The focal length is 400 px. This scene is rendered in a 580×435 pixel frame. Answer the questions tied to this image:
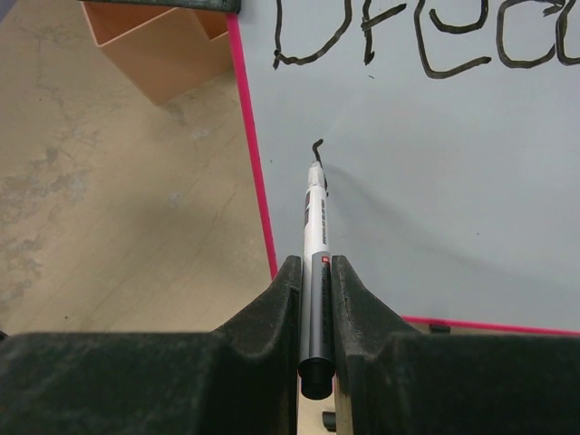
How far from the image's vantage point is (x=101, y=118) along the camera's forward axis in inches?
17.03

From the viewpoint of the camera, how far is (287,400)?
0.250 feet

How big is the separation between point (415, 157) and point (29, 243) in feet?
1.262

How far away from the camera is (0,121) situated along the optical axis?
46.3cm

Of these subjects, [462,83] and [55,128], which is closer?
[462,83]

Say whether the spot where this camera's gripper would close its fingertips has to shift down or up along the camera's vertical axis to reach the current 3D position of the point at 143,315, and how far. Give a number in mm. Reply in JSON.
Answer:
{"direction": "down", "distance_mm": 69}

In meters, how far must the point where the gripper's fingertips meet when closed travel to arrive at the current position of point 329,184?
0.092

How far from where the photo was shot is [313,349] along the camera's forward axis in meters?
0.104

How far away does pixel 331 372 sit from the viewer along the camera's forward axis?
10.4 centimetres

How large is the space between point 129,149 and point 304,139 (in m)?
0.259

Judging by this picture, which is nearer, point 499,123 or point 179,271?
point 499,123

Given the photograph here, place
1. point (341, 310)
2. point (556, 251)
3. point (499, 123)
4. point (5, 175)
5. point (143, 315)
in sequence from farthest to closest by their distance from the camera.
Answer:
point (5, 175) → point (143, 315) → point (556, 251) → point (499, 123) → point (341, 310)

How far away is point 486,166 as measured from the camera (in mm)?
199

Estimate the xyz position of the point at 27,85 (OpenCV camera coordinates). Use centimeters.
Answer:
(-29.6, -14.9, 47.0)

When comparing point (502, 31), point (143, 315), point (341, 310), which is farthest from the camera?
point (143, 315)

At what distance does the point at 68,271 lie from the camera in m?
0.388

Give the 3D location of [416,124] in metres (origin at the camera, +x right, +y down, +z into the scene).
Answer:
(0.065, -0.048, 0.197)

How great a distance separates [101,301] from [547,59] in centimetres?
38.1

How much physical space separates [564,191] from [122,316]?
352 millimetres

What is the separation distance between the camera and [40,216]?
16.27 inches

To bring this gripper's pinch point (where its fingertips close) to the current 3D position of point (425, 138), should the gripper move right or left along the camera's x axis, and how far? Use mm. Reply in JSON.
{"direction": "right", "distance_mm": 60}

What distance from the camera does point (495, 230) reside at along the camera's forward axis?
0.721 feet

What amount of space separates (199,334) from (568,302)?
27.7cm

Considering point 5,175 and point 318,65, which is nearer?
point 318,65

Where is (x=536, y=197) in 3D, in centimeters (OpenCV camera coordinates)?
(13.3, -1.1, 20.1)

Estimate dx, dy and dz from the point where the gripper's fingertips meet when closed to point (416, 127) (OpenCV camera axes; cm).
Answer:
(5.4, -6.4, 4.9)

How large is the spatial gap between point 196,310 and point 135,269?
0.239ft
